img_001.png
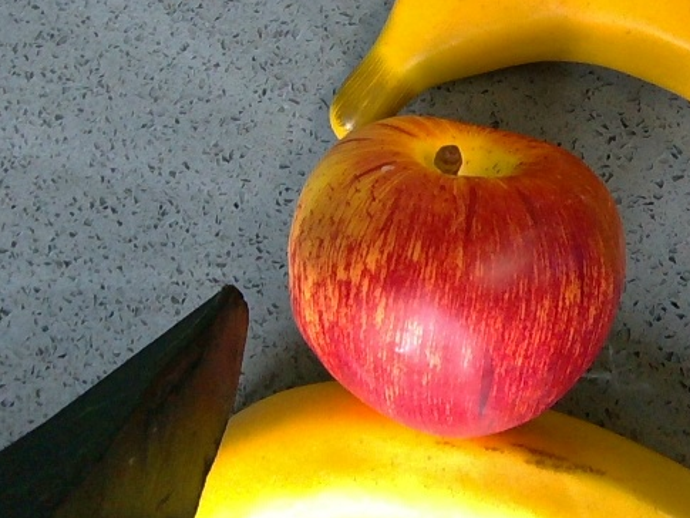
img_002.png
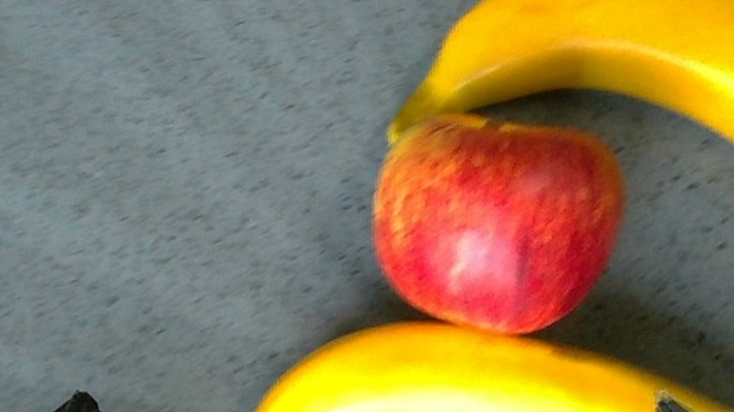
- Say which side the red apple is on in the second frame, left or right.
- right
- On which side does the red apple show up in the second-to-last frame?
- right
